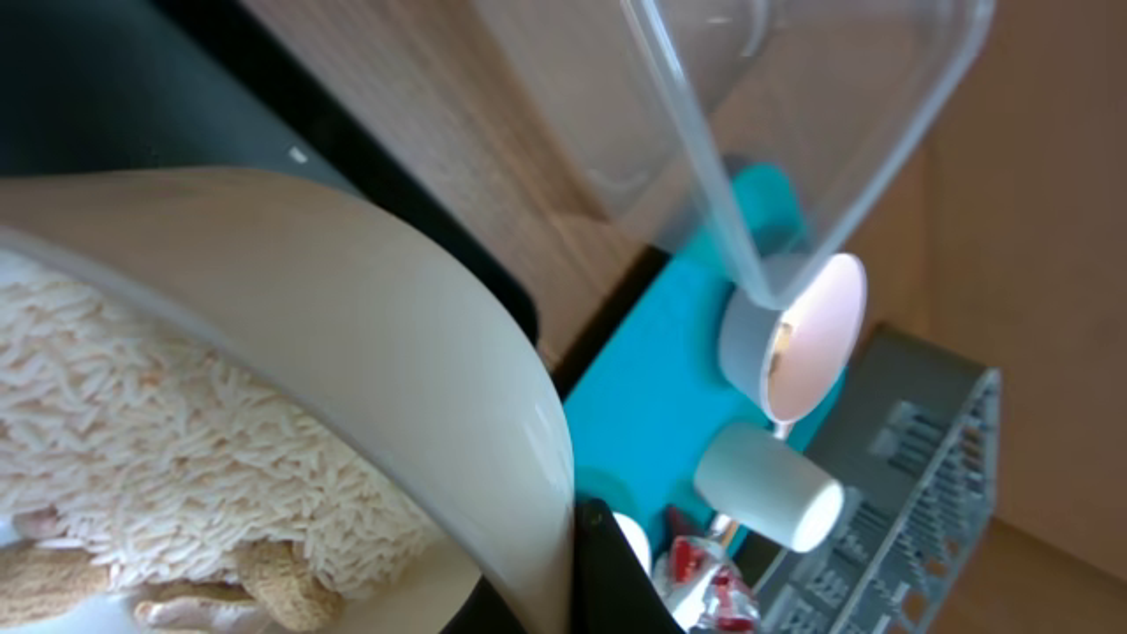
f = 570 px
Quick question, how long is the white cup at (758, 481)? Measure in inches. Round it.

4 in

Does the white cup at (758, 481) measure wider than 1.4 in across?

yep

